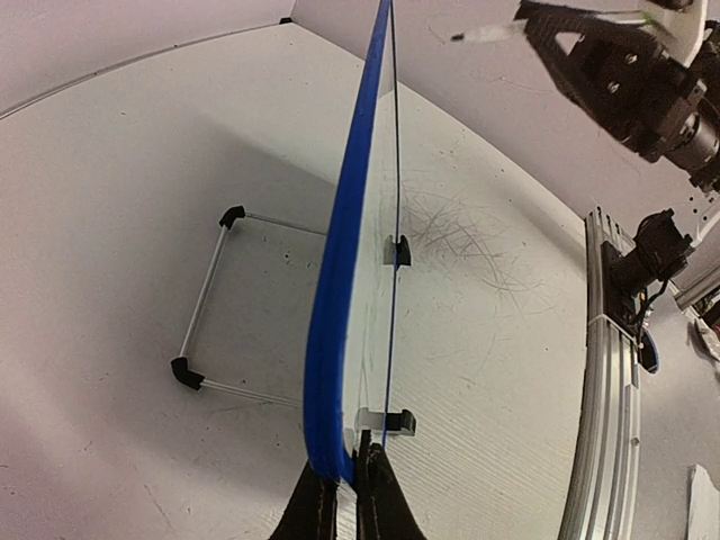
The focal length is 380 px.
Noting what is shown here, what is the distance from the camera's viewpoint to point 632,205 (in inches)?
23.91

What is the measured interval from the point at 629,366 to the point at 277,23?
898mm

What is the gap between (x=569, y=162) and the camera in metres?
0.628

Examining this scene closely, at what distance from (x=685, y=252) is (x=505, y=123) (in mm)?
398

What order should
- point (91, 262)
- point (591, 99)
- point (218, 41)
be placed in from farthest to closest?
1. point (218, 41)
2. point (91, 262)
3. point (591, 99)

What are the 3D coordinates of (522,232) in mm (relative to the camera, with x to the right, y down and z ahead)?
(249, -44, 516)

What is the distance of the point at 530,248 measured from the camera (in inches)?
19.62

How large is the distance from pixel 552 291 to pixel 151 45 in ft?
2.240

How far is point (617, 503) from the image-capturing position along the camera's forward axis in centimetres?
27.9

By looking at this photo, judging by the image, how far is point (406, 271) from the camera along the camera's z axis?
1.227 ft

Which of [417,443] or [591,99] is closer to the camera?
[591,99]

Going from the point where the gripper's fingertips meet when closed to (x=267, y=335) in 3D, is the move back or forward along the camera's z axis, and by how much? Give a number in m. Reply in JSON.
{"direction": "forward", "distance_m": 0.184}

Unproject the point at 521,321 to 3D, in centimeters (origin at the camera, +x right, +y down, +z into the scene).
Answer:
(19.3, 6.6, 40.0)

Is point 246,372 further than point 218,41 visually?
No

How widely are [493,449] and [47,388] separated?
0.346m

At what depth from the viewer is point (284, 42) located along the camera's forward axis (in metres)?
0.607

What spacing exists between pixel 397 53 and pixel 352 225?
2.407 feet

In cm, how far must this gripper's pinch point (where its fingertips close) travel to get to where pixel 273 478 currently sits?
15.9

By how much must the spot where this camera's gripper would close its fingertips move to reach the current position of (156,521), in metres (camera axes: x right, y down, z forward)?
(-0.115, 0.102, 0.078)

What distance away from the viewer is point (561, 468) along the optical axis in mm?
299

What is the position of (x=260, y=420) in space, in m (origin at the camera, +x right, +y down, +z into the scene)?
(-0.060, 0.105, 0.238)

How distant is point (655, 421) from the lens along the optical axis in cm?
38.9

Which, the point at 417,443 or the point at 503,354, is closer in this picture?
the point at 417,443

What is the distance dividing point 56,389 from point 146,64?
1.417ft

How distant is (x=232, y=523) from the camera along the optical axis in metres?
0.190

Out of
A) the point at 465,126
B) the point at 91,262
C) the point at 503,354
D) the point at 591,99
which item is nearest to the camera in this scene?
the point at 591,99

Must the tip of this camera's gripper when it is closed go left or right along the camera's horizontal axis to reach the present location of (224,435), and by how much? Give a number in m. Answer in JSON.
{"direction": "left", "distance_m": 0.082}
